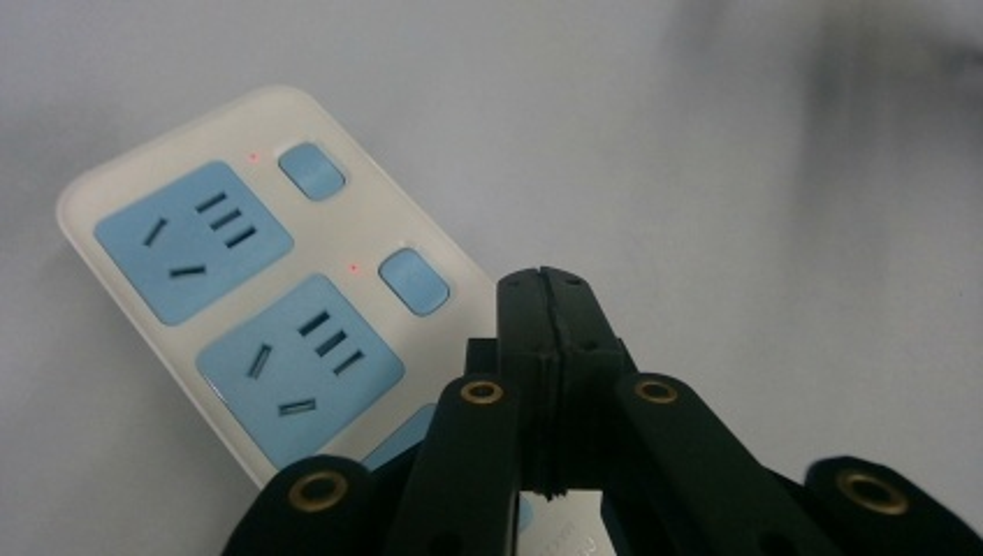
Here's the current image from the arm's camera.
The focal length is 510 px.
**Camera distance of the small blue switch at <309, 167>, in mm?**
137 millimeters

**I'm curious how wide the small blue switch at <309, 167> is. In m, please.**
0.012 meters

